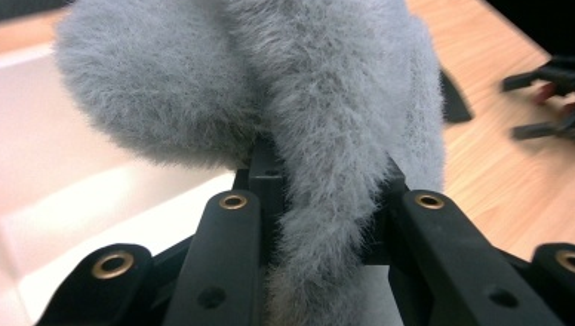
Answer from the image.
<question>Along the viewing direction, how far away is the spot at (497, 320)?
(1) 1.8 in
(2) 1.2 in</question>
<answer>(1) 1.8 in</answer>
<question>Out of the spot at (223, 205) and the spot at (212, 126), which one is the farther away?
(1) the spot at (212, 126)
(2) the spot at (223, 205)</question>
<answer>(1) the spot at (212, 126)</answer>
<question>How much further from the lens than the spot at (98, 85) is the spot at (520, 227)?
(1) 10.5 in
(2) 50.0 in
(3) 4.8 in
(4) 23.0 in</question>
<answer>(1) 10.5 in</answer>
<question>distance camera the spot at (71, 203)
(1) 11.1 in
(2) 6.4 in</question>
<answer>(1) 11.1 in</answer>
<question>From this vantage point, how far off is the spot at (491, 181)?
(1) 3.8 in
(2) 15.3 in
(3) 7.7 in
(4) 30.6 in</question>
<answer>(2) 15.3 in</answer>
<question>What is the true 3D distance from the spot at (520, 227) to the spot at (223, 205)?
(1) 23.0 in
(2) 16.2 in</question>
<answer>(2) 16.2 in</answer>
